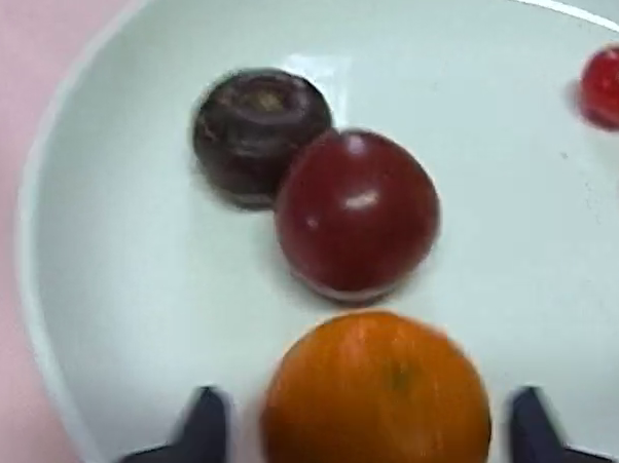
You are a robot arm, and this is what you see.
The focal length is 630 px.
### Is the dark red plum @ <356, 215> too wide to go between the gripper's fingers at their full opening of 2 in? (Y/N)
N.

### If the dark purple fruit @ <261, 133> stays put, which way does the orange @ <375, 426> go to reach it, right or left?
Left.

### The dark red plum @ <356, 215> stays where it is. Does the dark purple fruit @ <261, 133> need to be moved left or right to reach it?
Right.

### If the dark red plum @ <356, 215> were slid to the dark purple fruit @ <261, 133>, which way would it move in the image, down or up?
Up.

